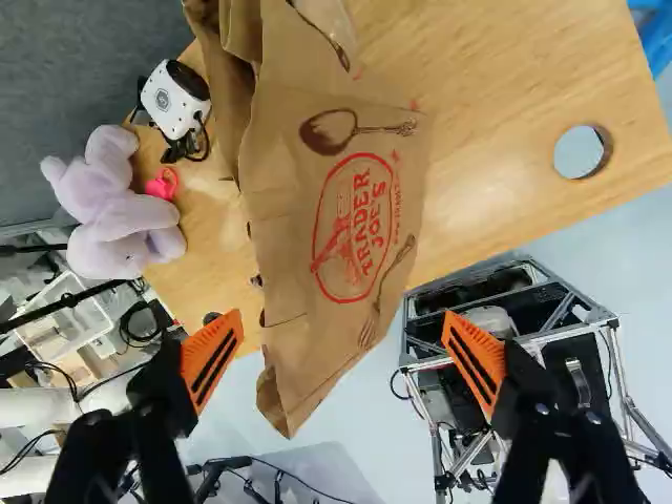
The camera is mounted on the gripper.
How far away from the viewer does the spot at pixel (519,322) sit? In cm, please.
I'd estimate 82.5 cm.
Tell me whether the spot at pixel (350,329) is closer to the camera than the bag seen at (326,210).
no
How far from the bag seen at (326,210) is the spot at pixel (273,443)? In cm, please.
approx 225.5 cm
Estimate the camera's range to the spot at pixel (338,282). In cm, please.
I'd say 30.4 cm.
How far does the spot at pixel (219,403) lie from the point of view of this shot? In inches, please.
I'd say 74.3 in.
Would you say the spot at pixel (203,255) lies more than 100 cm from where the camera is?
no
